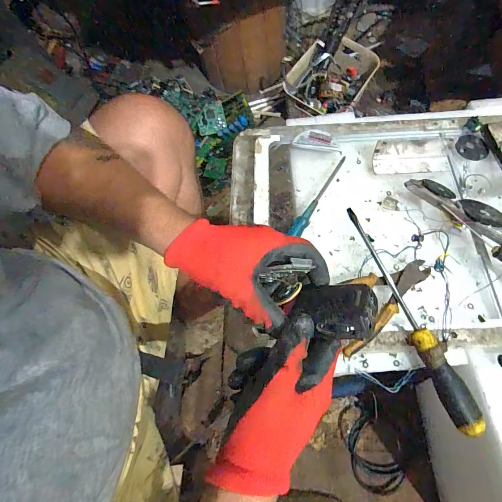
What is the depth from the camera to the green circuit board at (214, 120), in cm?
92.2
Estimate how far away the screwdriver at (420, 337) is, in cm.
42.0
